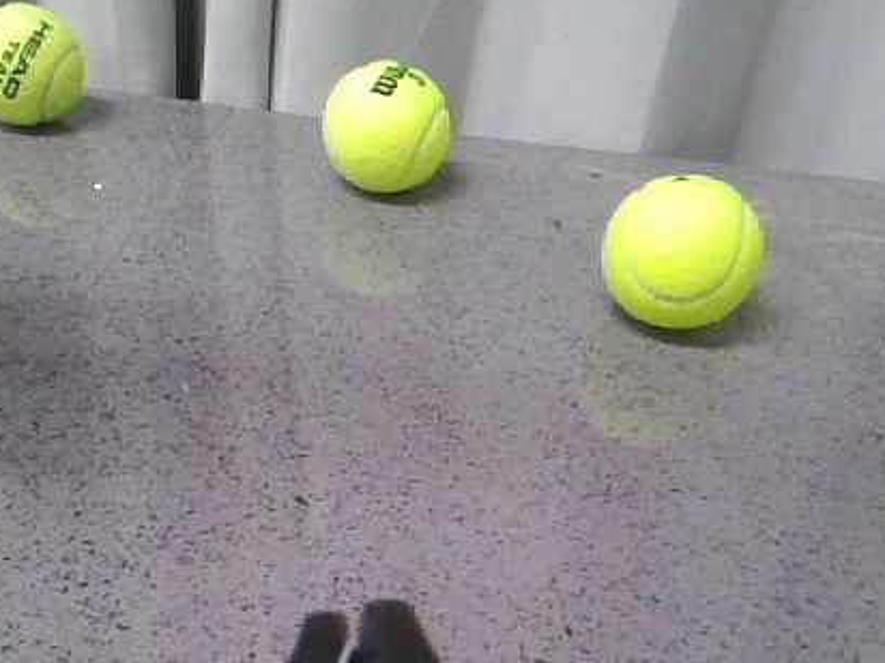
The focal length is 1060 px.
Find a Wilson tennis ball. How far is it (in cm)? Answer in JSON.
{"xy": [686, 245], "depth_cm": 44.0}
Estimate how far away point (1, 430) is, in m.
0.386
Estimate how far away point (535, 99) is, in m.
0.662
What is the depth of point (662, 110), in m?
0.642
